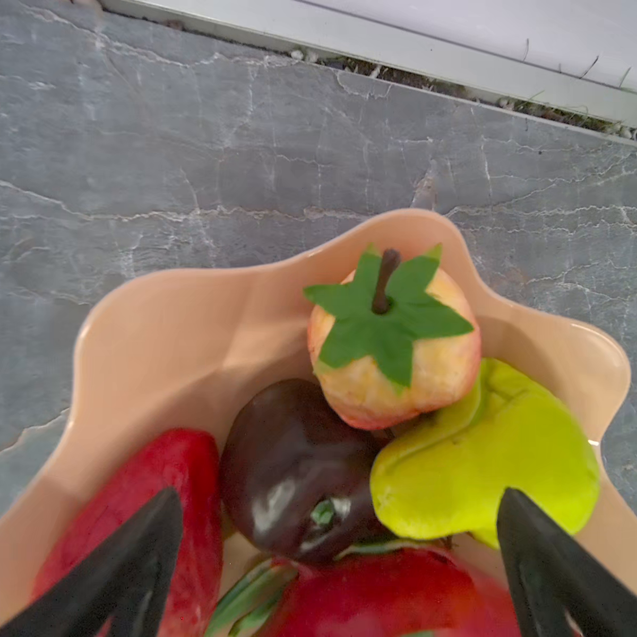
**Question:** Is the peach bowl at (164, 341) within 1.2 inches of the gripper's line of approach?
Options: Yes | No
**Answer:** No

**Question:** The peach bowl at (164, 341): still ahead of the fingertips after they advance 3 inches in the direction they face?
Options: No | Yes
**Answer:** No

